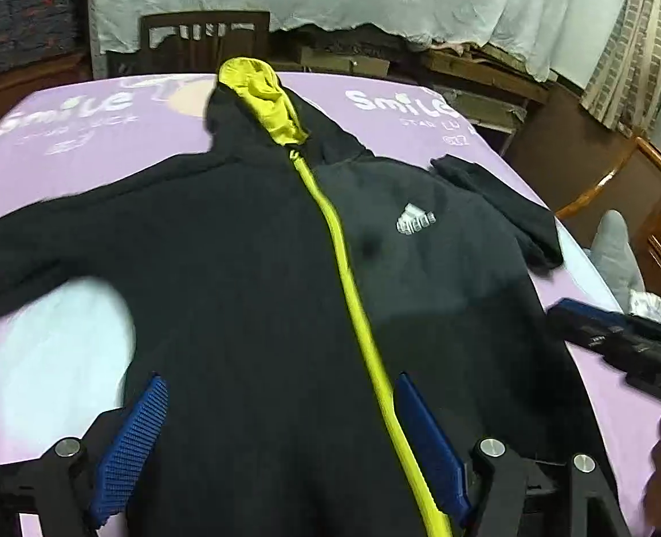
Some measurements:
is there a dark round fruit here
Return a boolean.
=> False
Which one is farther, camera-wise: the spot at pixel (463, 57) or the spot at pixel (271, 74)?
=> Farther: the spot at pixel (463, 57)
At which pixel can you see a black hoodie, and how far away, in centimeters?
=> (258, 261), 26.8 centimeters
what's the real distance the spot at pixel (465, 349) to the spot at pixel (239, 497)
=> ~19.4 centimeters
